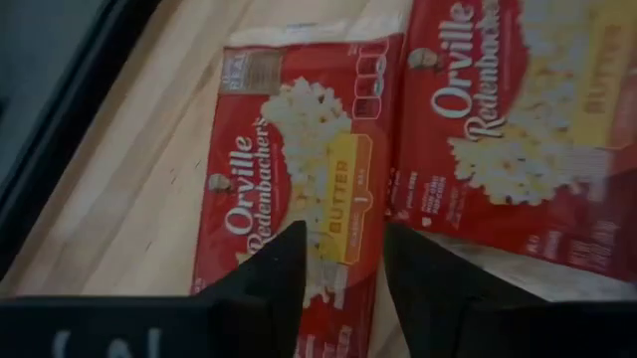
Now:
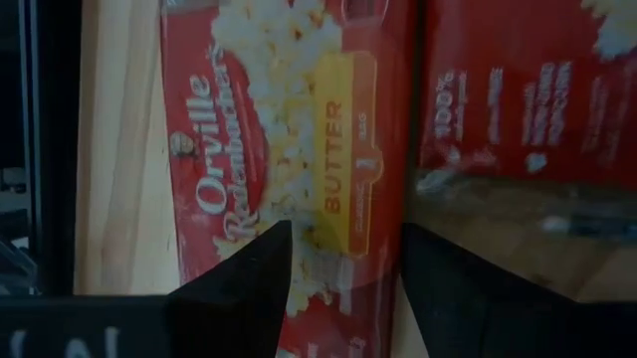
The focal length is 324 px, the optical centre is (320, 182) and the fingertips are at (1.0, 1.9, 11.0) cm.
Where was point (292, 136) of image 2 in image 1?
[310, 181]
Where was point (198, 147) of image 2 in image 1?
[233, 185]
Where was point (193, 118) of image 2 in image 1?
[233, 165]
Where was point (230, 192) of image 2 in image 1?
[256, 219]
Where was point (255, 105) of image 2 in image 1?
[285, 159]
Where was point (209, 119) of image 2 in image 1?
[246, 166]
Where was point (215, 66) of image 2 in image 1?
[259, 131]
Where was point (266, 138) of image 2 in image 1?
[290, 182]
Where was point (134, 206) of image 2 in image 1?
[121, 214]
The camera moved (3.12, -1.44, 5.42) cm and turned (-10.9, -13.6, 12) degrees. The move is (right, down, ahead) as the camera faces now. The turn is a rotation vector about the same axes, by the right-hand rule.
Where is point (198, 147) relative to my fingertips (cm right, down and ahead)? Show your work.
Same point in image 1: (233, 185)
Lens distortion: small
Corrected for the turn = (233, 185) rotated by (10.9, 13.6, -12) degrees = (307, 134)
Shift in x = 307 - 198 = 109 px
Pixels from centre = 307 - 320 = -13 px
Depth = (focal length * move right - pixels from centre * move ahead) / shift = (324 * 3.12 - (-13) * 5.42) / 109 = (1010.88 - (-70.46)) / 109 = 1081.34 / 109 = 9.9 cm
Right of the camera = (x - centre x) * depth / focal length = (198 - 320) * 9.9 / 324 = -3.7 cm
Down from the camera = (y - centre y) * depth / focal length = (147 - 182) * 9.9 / 324 = -1.1 cm
Offset = (right, down, depth) - fingertips = (-3.7, -1.1, 9.9) - (1.0, 1.9, 11.0) = (-4.7, -3.0, -1.1) cm
Between the fingers? no
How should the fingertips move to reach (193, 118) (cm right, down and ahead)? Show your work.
Same point in image 1: (233, 165)
Lens distortion: small
Corrected for the turn = (233, 165) rotated by (10.9, 13.6, -12) degrees = (302, 114)
Shift in x = 302 - 193 = 109 px
Pixels from centre = 302 - 320 = -18 px
Depth = (focal length * move right - pixels from centre * move ahead) / shift = (324 * 3.12 - (-18) * 5.42) / 109 = (1010.88 - (-97.56)) / 109 = 1108.44 / 109 = 10.2 cm
Right of the camera = (x - centre x) * depth / focal length = (193 - 320) * 10.2 / 324 = -4.0 cm
Down from the camera = (y - centre y) * depth / focal length = (118 - 182) * 10.2 / 324 = -2.0 cm
Offset = (right, down, depth) - fingertips = (-4.0, -2.0, 10.2) - (1.0, 1.9, 11.0) = (-5.0, -3.9, -0.8) cm
Between the fingers? no
